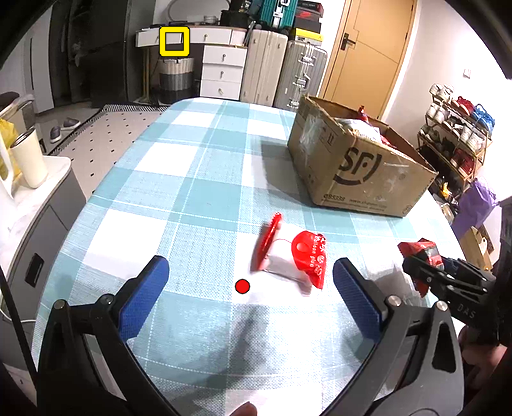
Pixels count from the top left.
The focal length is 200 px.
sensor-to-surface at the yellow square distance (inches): 49.0
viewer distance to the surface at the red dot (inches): 7.4
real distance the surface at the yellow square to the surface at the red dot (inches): 78.6
